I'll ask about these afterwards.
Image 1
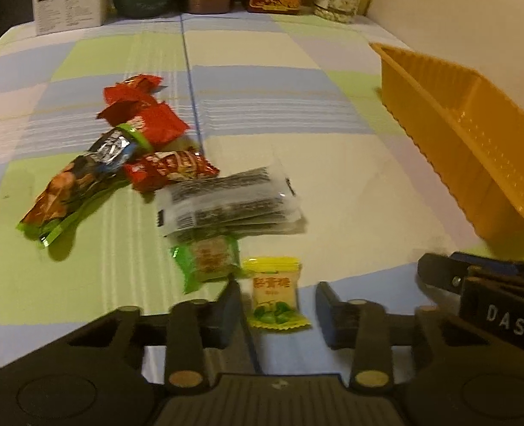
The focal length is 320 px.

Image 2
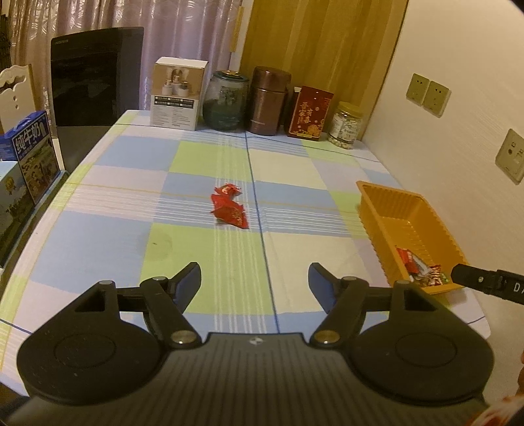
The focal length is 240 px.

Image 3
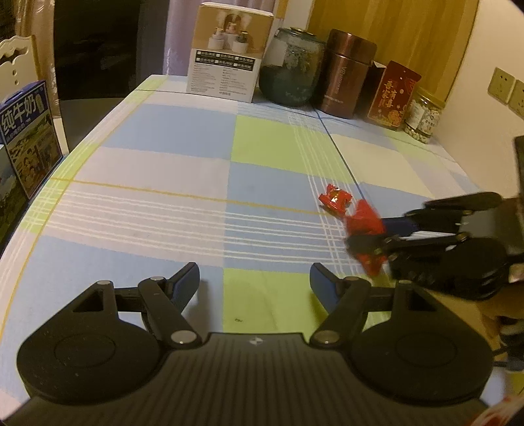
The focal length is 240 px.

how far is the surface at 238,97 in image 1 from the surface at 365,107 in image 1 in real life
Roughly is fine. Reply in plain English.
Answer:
Straight-line distance, the surface at 365,107 in image 1 to the surface at 238,97 in image 1: 14 cm.
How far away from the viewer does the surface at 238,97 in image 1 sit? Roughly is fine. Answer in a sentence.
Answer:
Relative to the camera, the surface at 238,97 in image 1 sits at a depth of 31 cm.
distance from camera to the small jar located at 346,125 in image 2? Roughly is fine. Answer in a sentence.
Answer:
The depth at the small jar located at 346,125 in image 2 is 71 cm.
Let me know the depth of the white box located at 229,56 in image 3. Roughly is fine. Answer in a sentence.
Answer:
From where the picture was taken, the white box located at 229,56 in image 3 is about 38 cm away.
